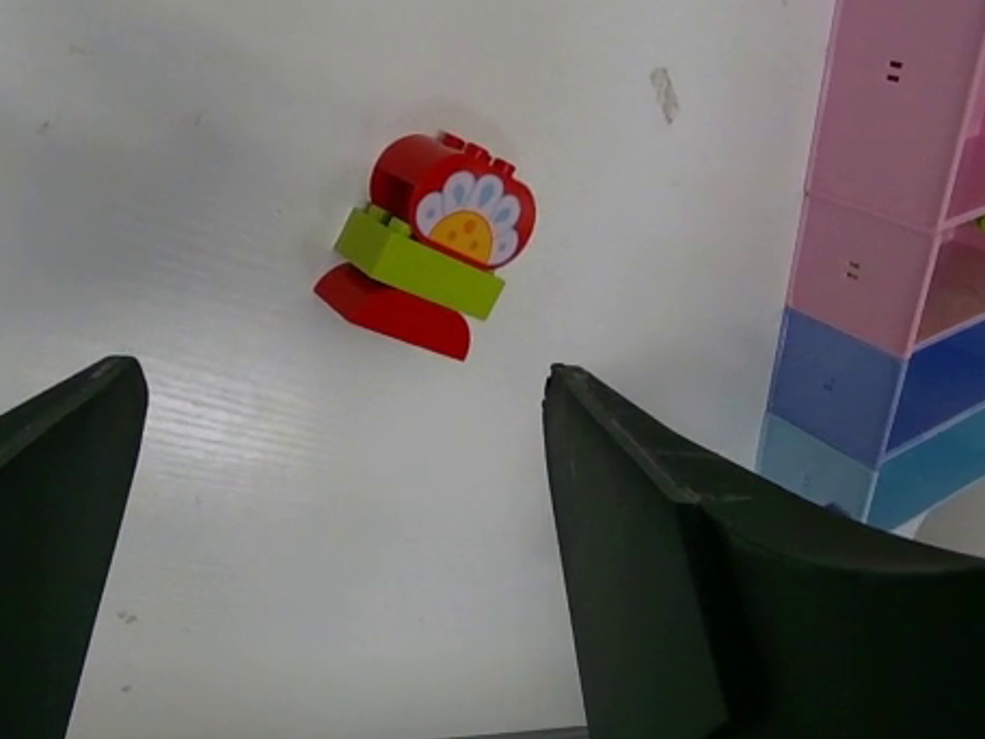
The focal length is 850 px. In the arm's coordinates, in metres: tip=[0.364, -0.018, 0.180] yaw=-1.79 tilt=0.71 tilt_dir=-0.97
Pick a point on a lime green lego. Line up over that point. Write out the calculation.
Lime green lego: pixel (374, 243)
Going straight down, the gripper lands at: (101, 169)
Offset right in the picture ≈ 0.093 m
Offset up in the picture ≈ -0.035 m
Picture right, in the arm's axes = (cos(yaw), sin(yaw)) = (cos(-1.79), sin(-1.79)) = (-0.217, -0.976)
Picture up, in the arm's axes = (-sin(yaw), cos(yaw)) = (0.976, -0.217)
Move = offset right · picture right + offset up · picture up = 0.093 · (-0.217, -0.976) + (-0.035) · (0.976, -0.217) = (-0.054, -0.083) m
Goal = tip + move = (0.364, -0.018) + (-0.054, -0.083) = (0.310, -0.101) m
Length of the move = √((-0.054)² + (-0.083)²) = 0.099 m
Lined up before moving (within 0.02 m)? 0.099 ≥ 0.02, so no
